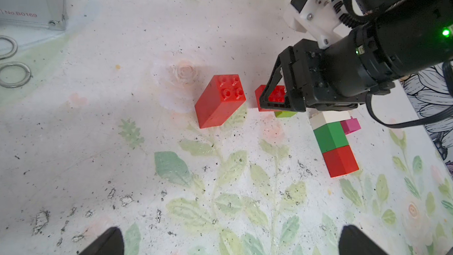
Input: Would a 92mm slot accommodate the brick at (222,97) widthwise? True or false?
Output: true
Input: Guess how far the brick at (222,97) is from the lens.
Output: I'd say 239mm.
